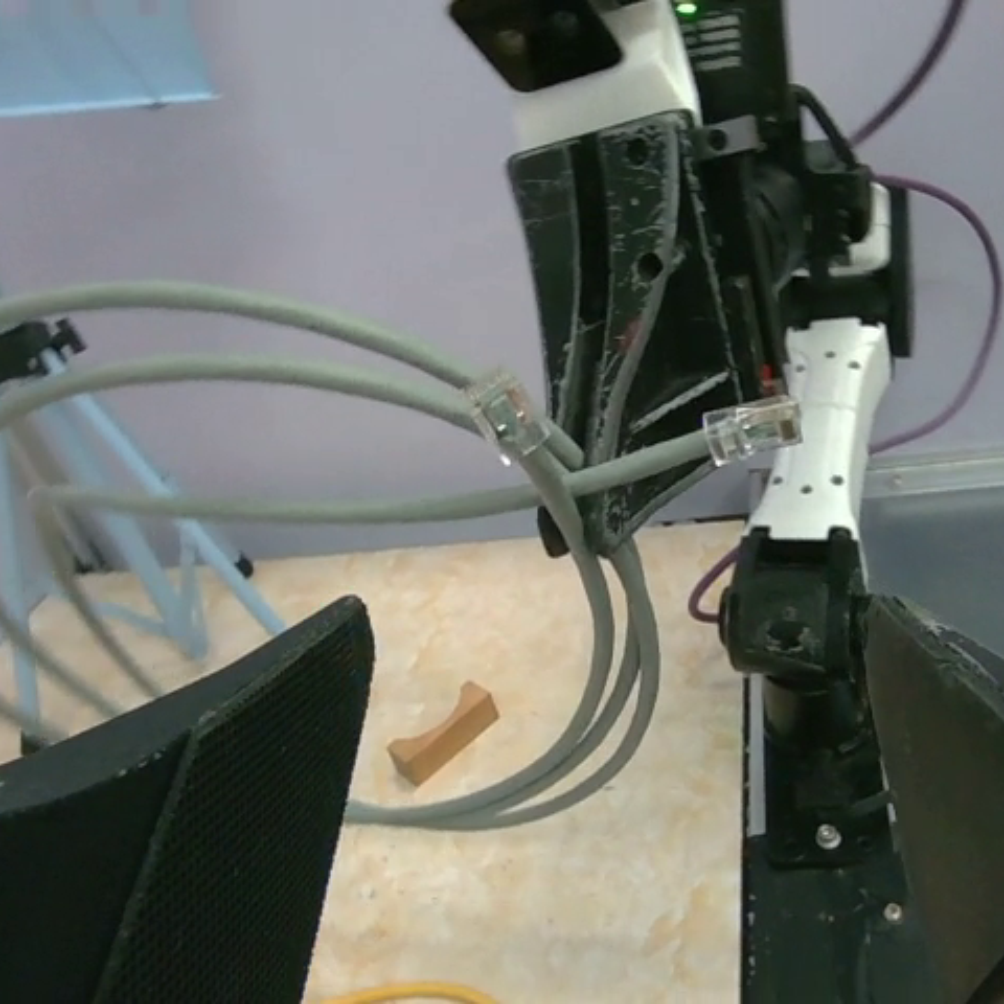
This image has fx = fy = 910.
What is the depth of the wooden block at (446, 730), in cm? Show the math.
Physical span ~ 7.9 cm
Edge pixels: (398, 770), (490, 695)
Apparent span = sqrt((490 - 398)**2 + (770 - 695)**2) = 119 px
Depth = focal length * physical span / apparent span = 910 * 7.9 / 119 = 60.4 cm
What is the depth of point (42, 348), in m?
0.59
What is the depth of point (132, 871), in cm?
7.5
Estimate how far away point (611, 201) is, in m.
0.26
